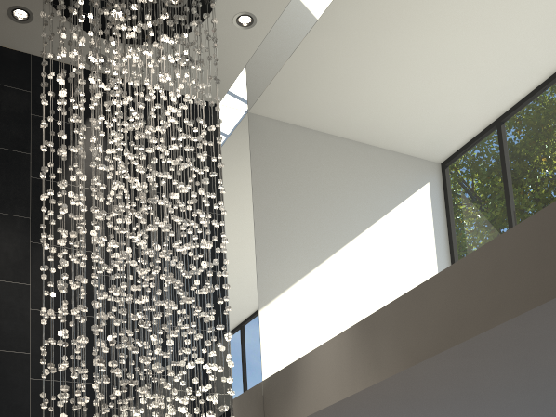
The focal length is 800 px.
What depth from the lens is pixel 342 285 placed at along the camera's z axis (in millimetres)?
7826

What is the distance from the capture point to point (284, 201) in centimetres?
794

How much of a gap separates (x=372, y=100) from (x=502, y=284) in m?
3.90

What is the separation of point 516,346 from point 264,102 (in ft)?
13.2

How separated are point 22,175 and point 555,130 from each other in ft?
15.3

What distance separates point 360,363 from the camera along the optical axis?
5.61 meters

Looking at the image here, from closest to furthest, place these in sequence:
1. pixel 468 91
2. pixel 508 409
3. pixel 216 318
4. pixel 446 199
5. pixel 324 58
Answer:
pixel 508 409, pixel 216 318, pixel 324 58, pixel 468 91, pixel 446 199

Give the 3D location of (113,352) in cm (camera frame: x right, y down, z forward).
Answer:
(-122, 104, 595)

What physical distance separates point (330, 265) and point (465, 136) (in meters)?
2.06

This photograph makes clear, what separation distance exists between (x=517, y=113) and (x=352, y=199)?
175 cm

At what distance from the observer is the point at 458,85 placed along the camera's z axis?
7.98 metres

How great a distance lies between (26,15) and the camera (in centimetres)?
701

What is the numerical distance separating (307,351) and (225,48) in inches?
104

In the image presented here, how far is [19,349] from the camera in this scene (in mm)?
6119

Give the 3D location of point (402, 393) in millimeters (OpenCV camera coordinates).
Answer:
(894, 1285, 5654)

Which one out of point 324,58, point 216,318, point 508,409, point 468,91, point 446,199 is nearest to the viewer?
point 508,409

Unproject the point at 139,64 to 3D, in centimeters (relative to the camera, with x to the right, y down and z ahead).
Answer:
(-99, -98, 635)

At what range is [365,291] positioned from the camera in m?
7.93

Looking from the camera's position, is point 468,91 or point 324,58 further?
point 468,91

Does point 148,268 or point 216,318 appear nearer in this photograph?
point 148,268

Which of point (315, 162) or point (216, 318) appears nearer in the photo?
point (216, 318)

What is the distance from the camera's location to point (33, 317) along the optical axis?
6.29m

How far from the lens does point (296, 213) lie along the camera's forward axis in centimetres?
794
